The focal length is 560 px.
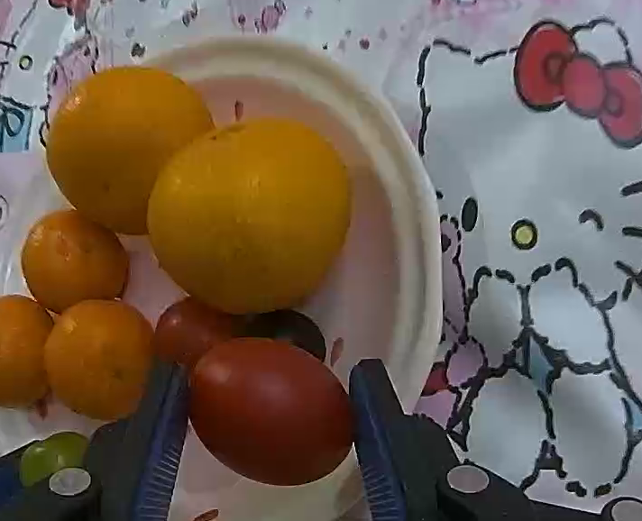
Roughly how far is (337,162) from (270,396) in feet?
0.240

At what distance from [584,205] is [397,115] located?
6.6cm

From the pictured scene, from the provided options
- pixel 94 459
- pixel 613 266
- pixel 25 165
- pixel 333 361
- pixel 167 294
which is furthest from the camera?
pixel 25 165

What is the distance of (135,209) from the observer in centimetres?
18.5

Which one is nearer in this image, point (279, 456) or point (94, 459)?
point (94, 459)

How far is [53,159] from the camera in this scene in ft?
0.607

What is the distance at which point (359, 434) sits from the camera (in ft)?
0.362

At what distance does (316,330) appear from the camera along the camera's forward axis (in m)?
0.171

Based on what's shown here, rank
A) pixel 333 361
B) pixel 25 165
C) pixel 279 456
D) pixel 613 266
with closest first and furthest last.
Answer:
pixel 279 456 < pixel 613 266 < pixel 333 361 < pixel 25 165

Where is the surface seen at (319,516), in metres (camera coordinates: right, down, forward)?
(0.001, 0.068, 0.138)

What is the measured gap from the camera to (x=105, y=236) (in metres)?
0.203

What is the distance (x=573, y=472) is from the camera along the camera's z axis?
0.126 meters

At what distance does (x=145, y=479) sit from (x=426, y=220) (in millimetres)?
97

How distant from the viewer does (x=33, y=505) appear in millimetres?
70

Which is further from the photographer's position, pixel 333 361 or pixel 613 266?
pixel 333 361

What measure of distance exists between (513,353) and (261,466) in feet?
0.232

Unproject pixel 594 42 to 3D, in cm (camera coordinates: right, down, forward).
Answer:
(8.1, -6.2, 13.9)

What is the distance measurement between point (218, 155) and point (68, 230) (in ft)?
0.278

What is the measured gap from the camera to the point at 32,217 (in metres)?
0.227

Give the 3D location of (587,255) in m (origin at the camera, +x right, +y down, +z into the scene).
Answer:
(0.070, -0.001, 0.134)

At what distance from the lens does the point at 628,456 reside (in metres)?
0.119

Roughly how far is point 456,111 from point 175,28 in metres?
0.134

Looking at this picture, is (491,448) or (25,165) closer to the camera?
(491,448)
